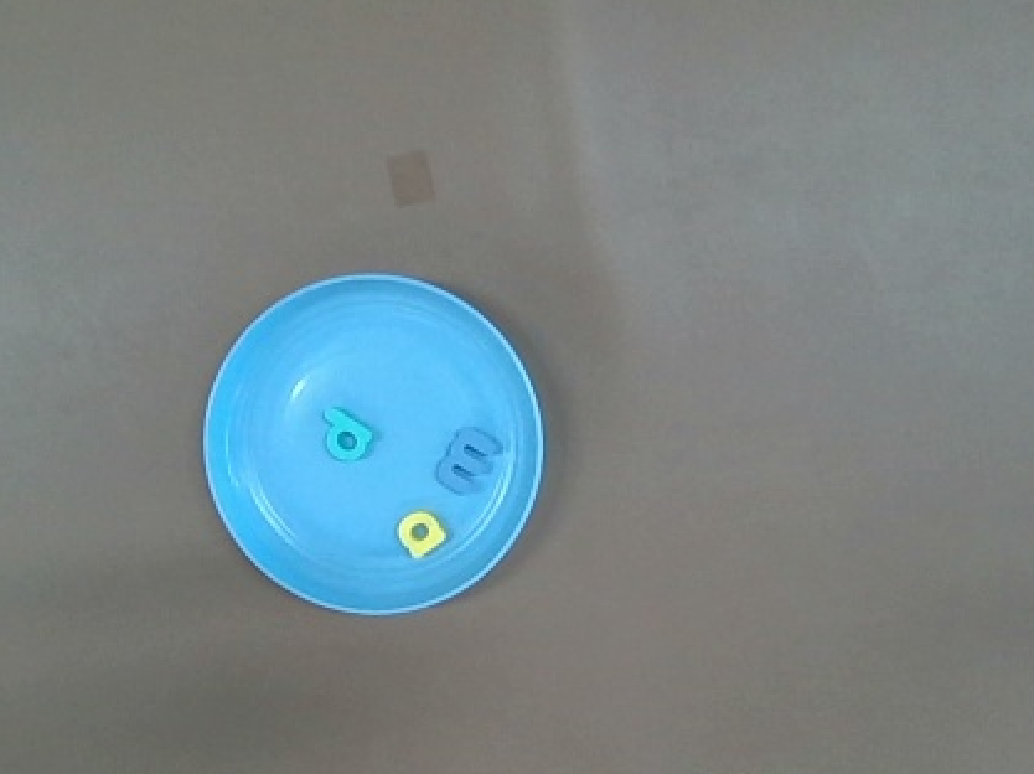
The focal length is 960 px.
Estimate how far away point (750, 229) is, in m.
0.557
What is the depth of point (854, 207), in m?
0.553
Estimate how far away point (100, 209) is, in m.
0.572
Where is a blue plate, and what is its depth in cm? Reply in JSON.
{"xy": [370, 422], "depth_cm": 57.3}
